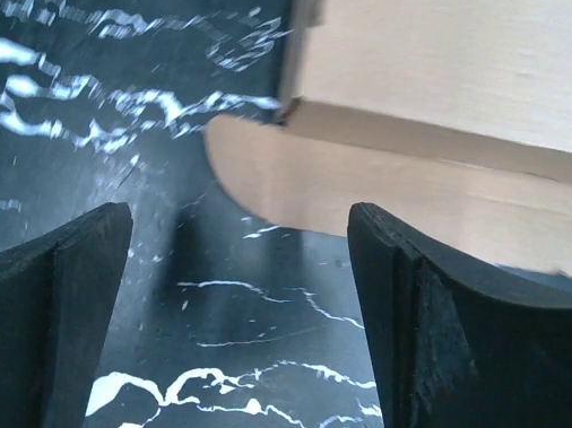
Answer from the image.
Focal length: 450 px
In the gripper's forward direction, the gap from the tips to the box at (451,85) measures 2.1in.
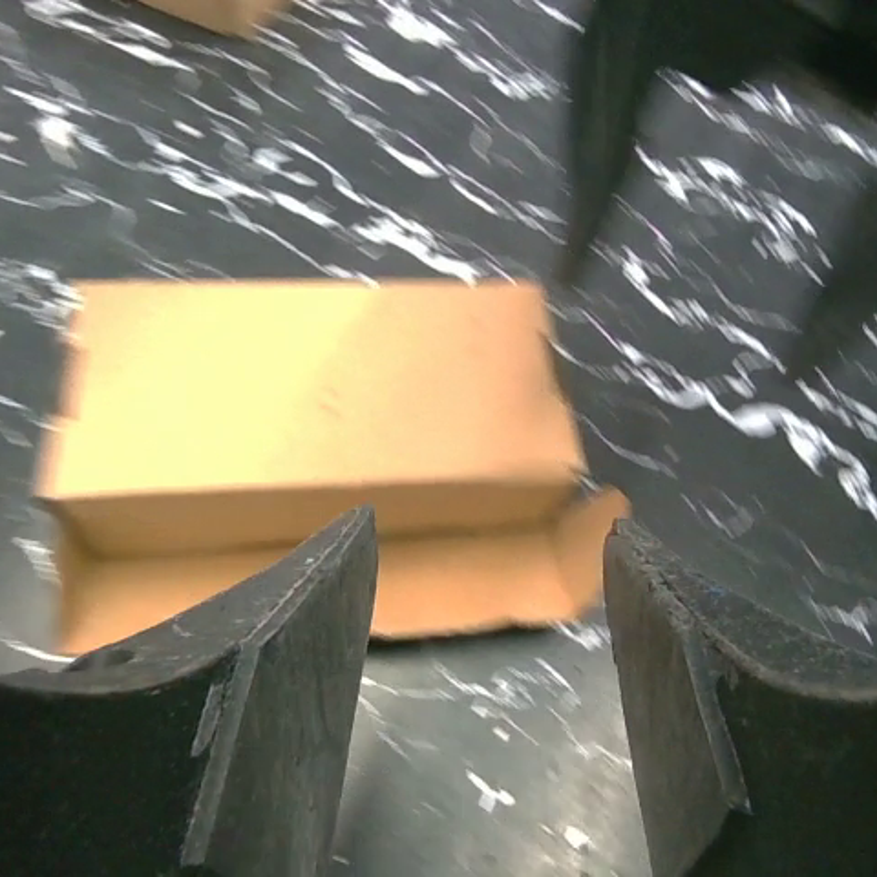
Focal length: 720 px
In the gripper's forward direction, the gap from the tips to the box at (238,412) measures 3.4in.
